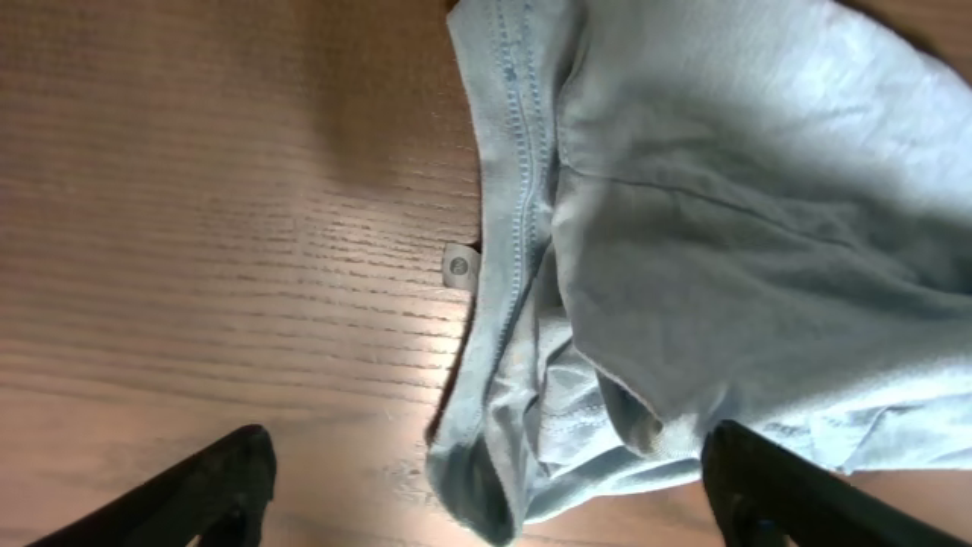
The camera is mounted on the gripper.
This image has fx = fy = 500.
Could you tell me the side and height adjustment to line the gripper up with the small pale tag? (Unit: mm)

9 mm left, 3 mm up

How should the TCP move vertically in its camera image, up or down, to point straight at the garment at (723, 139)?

up

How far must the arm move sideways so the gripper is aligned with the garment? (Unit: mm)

77 mm right

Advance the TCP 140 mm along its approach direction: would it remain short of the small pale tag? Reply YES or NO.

NO

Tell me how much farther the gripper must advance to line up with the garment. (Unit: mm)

92 mm

